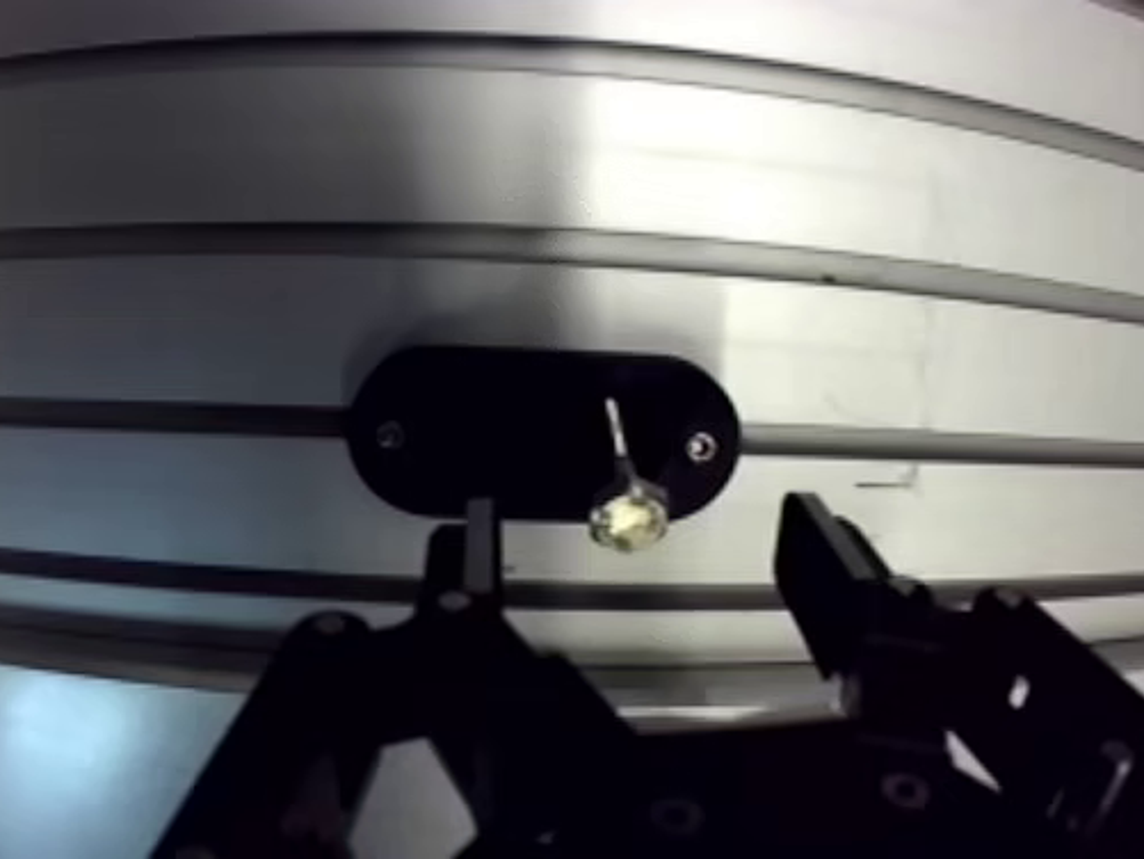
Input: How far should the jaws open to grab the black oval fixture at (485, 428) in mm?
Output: 44
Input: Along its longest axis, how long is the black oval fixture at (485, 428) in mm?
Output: 105
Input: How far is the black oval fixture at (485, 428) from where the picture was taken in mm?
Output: 226
